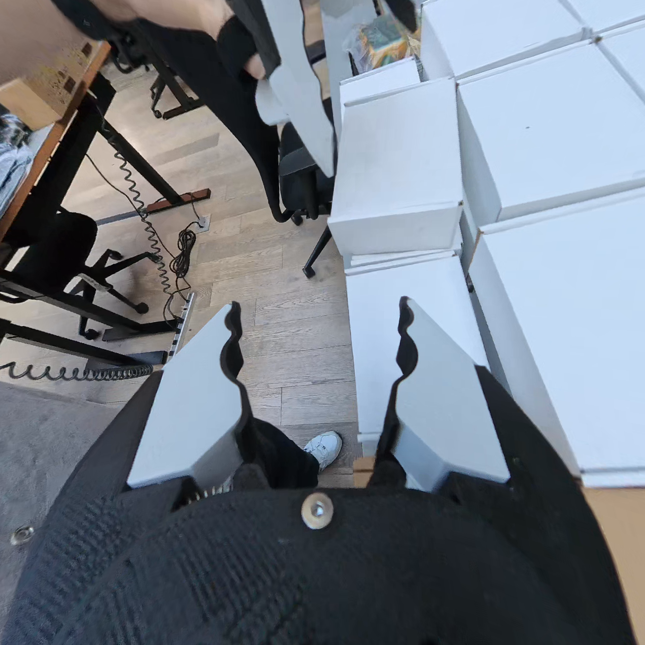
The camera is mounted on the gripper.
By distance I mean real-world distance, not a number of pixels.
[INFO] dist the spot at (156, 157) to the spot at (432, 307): 3.036 metres
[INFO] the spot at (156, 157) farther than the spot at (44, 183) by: 1.373 metres
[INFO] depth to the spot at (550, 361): 0.150 metres
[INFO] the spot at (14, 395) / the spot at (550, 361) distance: 0.429 metres
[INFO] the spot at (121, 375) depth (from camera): 1.209 metres
